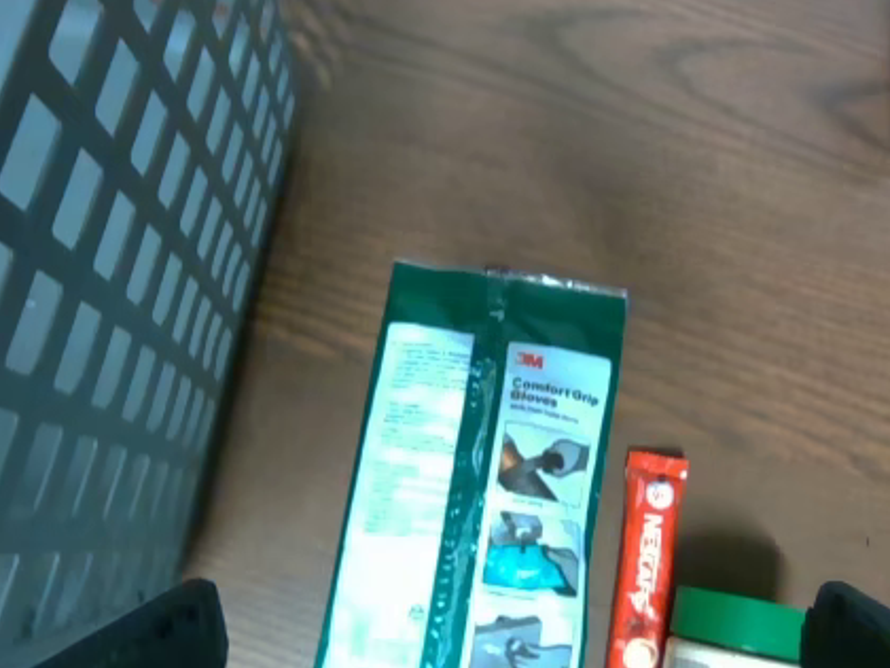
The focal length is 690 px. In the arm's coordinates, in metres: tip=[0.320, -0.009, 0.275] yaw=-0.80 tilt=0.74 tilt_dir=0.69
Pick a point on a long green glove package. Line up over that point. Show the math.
Long green glove package: at (471, 522)
Spot straight below the gripper: (464, 586)
Gap right in the image ≈ 0.002 m
Gap up in the image ≈ 0.031 m
Image right, in the arm's axes = (cos(yaw), sin(yaw)) = (cos(-0.80), sin(-0.80)) = (0.697, -0.717)
Image up, in the arm's axes = (-sin(yaw), cos(yaw)) = (0.717, 0.697)
Move = gap right · image right + gap up · image up = 0.002 · (0.697, -0.717) + 0.031 · (0.717, 0.697) = (0.024, 0.020) m
New position = tip + move = (0.320, -0.009) + (0.024, 0.020) = (0.344, 0.011) m
Length of the move = √(0.024² + 0.020²) = 0.031 m
Already lined up (within 0.02 m)? 0.031 ≥ 0.02, so no
